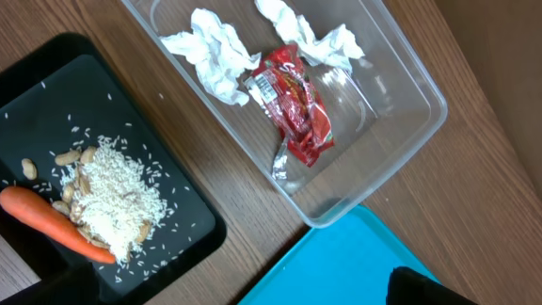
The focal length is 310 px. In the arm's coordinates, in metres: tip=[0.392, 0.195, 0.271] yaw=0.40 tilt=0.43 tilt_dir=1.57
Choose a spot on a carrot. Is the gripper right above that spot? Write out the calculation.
Carrot: at (23, 203)
Going straight down, the gripper lands at: (202, 182)
Error right in the picture ≈ -0.183 m
Error up in the picture ≈ -0.017 m
Picture right, in the arm's axes = (cos(yaw), sin(yaw)) = (cos(0.40), sin(0.40)) = (0.921, 0.389)
Picture up, in the arm's axes = (-sin(yaw), cos(yaw)) = (-0.389, 0.921)
Move = error right × picture right + error up × picture up = -0.183 × (0.921, 0.389) + (-0.017) × (-0.389, 0.921) = (-0.162, -0.087) m
Target = tip + move = (0.392, 0.195) + (-0.162, -0.087) = (0.230, 0.108) m
Distance to move = √((-0.162)² + (-0.087)²) = 0.184 m
Lined up (within 0.02 m)? 0.184 ≥ 0.02, so no
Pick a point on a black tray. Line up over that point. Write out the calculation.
Black tray: at (57, 93)
Going straight down, the gripper lands at: (202, 182)
Error right in the picture ≈ -0.158 m
Error up in the picture ≈ 0.099 m
Picture right, in the arm's axes = (cos(yaw), sin(yaw)) = (cos(0.40), sin(0.40)) = (0.921, 0.389)
Picture up, in the arm's axes = (-sin(yaw), cos(yaw)) = (-0.389, 0.921)
Move = error right × picture right + error up × picture up = -0.158 × (0.921, 0.389) + 0.099 × (-0.389, 0.921) = (-0.184, 0.030) m
Target = tip + move = (0.392, 0.195) + (-0.184, 0.030) = (0.208, 0.225) m
Distance to move = √((-0.184)² + 0.030²) = 0.186 m
Lined up already (within 0.02 m)? 0.186 ≥ 0.02, so no
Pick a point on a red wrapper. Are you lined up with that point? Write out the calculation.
Red wrapper: at (278, 85)
Going straight down, the gripper lands at: (202, 182)
Error right in the picture ≈ 0.084 m
Error up in the picture ≈ 0.113 m
Picture right, in the arm's axes = (cos(yaw), sin(yaw)) = (cos(0.40), sin(0.40)) = (0.921, 0.389)
Picture up, in the arm's axes = (-sin(yaw), cos(yaw)) = (-0.389, 0.921)
Move = error right × picture right + error up × picture up = 0.084 × (0.921, 0.389) + 0.113 × (-0.389, 0.921) = (0.033, 0.137) m
Target = tip + move = (0.392, 0.195) + (0.033, 0.137) = (0.425, 0.332) m
Distance to move = √(0.033² + 0.137²) = 0.141 m
Lined up (within 0.02 m)? 0.141 ≥ 0.02, so no
